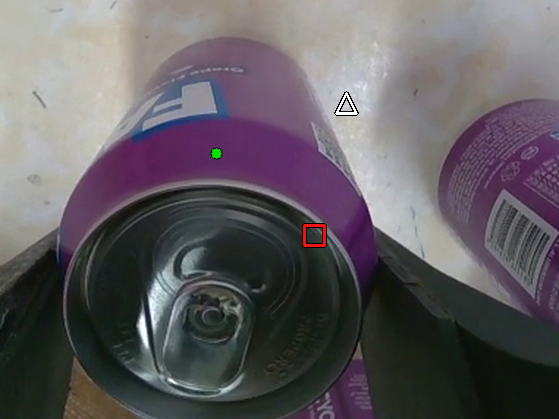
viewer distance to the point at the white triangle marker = 21 centimetres
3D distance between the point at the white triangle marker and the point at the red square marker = 12 centimetres
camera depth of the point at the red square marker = 10 centimetres
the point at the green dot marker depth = 10 centimetres
